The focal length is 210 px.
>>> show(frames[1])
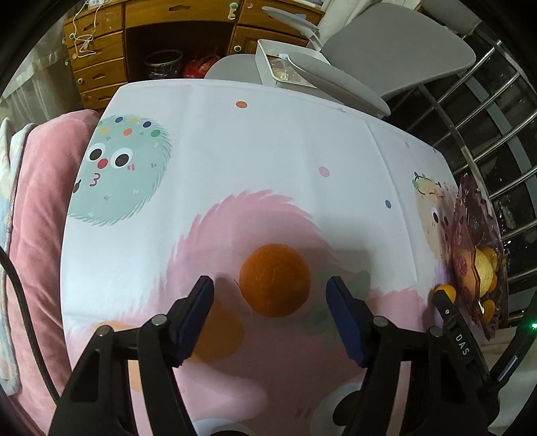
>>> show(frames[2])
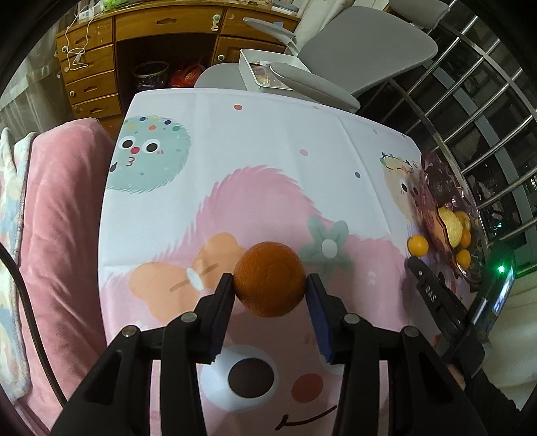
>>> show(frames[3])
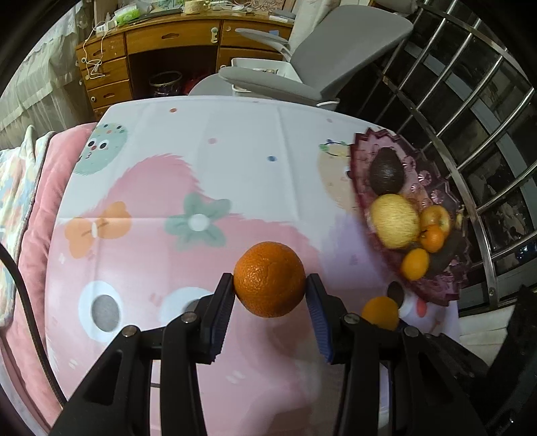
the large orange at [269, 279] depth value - 3.9 in
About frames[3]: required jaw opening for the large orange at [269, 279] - 1.5 in
